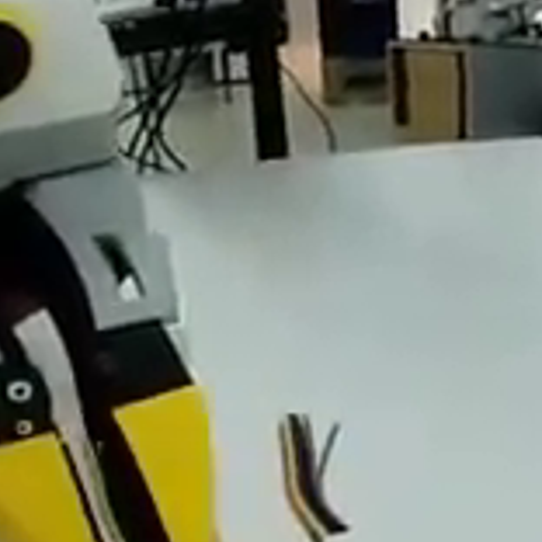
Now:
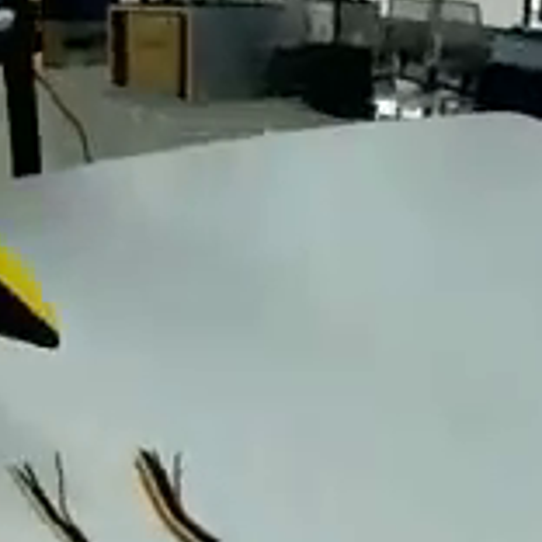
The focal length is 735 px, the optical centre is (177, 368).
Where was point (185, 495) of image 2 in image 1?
[328, 473]
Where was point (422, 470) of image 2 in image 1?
out of view
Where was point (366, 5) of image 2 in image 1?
out of view
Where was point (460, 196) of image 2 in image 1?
out of view
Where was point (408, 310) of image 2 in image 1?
out of view
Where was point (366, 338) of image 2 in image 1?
out of view
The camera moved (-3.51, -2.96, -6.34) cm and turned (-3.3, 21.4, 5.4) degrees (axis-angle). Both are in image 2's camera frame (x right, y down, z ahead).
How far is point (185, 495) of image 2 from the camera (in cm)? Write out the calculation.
Match in image 1: (328, 473)
Lens distortion: small
With the camera's turn undone = (328, 473) rotated by (3.3, -21.4, -5.4) degrees = (58, 428)
Shift in x = 58 - 185 = -127 px
Pixels from centre = 58 - 177 = -119 px
Depth = (focal length × move right - pixels from centre × move ahead) / shift = (735 × (-3.51) - (-119) × (-6.34)) / (-127) = (-2579.85 - 754.46) / (-127) = -3334.31 / (-127) = 26.3 cm
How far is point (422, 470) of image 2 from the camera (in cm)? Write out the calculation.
Match in image 1: out of view, so can't triangulate
Depth ≈ 28.0 cm
